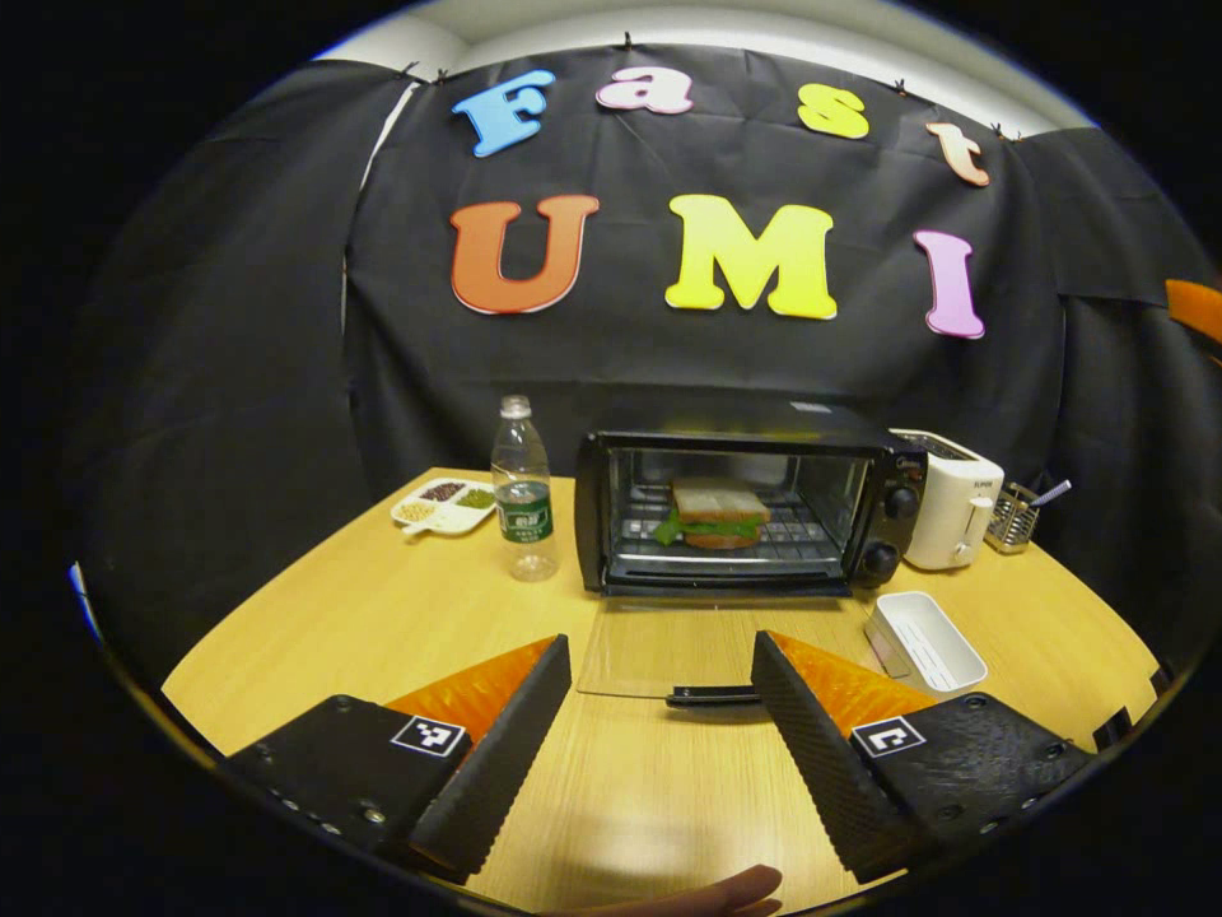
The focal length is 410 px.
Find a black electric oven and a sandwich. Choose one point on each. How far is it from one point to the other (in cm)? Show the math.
Black electric oven: pixel (829, 469), depth ≈ 43.7 cm
Sandwich: pixel (721, 513), depth ≈ 40.4 cm
Difference in the image plane ≈ 13.9 cm
Depth difference = 43.7 - 40.4 = 3.3 cm
Straight-line distance = √(difference in the image plane² + depth difference²) = √(13.9² + 3.3²) = 14.3 cm
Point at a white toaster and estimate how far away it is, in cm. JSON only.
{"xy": [964, 475], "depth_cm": 37.0}
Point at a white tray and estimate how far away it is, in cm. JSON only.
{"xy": [455, 517], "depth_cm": 48.4}
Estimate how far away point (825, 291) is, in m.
0.673
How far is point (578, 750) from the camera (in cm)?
21.1
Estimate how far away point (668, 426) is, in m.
0.356
